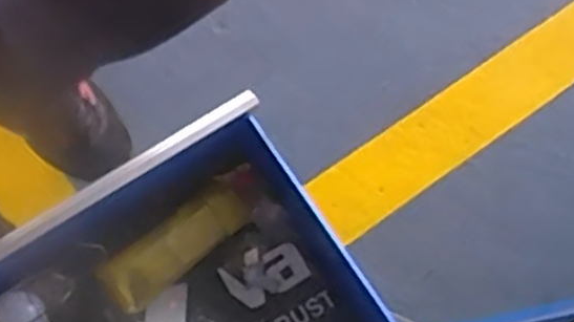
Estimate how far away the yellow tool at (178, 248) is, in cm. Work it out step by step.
Opposite edges: (111, 296), (256, 185)
Physical size across the line of sight: about 20.1 cm
Apparent size = sqrt((256 - 111)^2 + (296 - 185)^2) = 183 px
Focal length: about 800 px
Distance = focal length * physical size / apparent size = 800 * 20.1 / 183 = 87.9 cm
